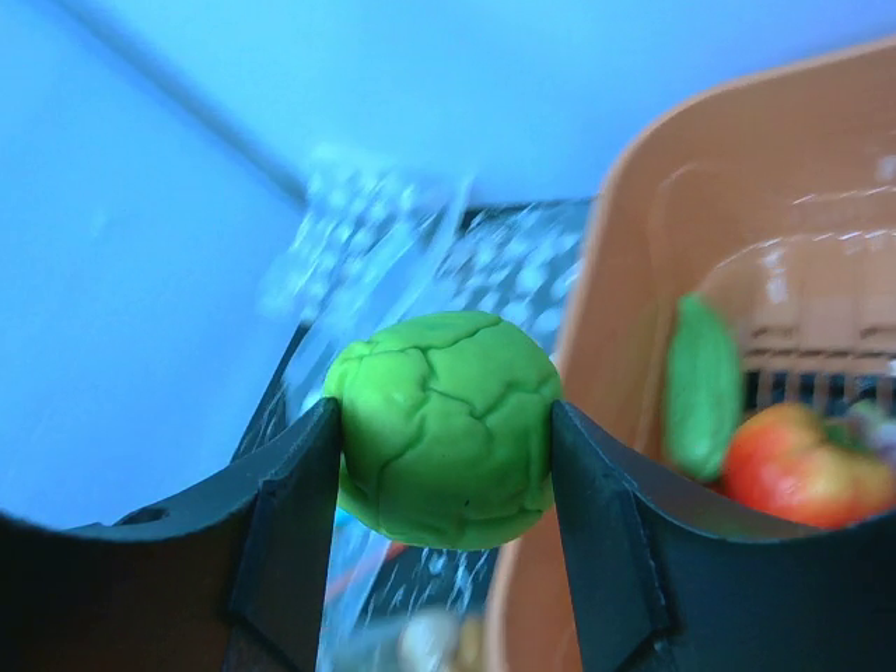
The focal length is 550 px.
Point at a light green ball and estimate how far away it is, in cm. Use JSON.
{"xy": [441, 406], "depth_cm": 12.5}
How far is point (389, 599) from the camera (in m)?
0.50
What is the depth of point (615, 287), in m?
0.34
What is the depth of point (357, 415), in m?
0.13
